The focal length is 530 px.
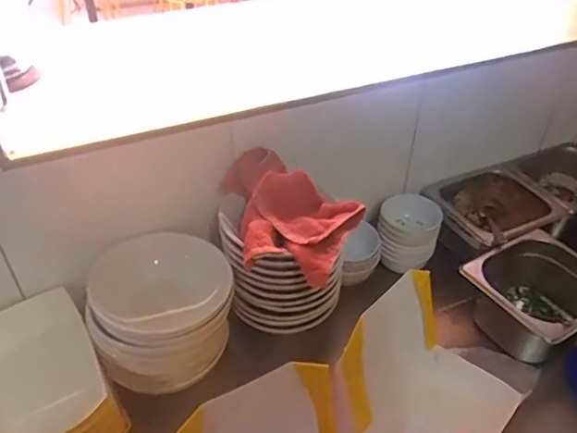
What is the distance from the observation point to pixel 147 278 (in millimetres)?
678

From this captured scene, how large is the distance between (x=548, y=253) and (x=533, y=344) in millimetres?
151

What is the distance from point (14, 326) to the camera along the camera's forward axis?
688 millimetres

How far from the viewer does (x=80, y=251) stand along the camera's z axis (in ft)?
2.286

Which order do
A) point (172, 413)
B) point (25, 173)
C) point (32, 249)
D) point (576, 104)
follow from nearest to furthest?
point (25, 173) < point (32, 249) < point (172, 413) < point (576, 104)

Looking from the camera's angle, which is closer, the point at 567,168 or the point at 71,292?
the point at 71,292

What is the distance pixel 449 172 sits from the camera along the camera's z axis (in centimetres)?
106.9

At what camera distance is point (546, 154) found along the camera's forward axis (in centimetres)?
95.2

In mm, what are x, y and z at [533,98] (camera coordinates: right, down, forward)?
(420, -203, 916)

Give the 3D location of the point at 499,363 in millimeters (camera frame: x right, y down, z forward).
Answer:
(261, 181, 657)

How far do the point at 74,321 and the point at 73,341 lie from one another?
0.088 feet

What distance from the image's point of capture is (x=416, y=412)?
2.088 ft

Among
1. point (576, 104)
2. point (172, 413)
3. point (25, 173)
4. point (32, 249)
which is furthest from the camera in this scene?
point (576, 104)

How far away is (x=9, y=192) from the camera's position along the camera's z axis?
60.2 centimetres

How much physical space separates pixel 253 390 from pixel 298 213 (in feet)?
0.814

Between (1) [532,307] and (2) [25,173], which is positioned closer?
(2) [25,173]

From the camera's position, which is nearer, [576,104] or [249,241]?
[249,241]

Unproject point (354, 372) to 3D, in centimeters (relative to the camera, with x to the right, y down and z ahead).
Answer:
(7.3, 17.2, 58.9)

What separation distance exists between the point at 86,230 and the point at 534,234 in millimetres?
632

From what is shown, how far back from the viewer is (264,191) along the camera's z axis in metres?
0.685

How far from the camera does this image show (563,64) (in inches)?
33.61

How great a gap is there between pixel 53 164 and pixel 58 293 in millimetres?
194

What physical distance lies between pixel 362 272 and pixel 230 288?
0.241 metres
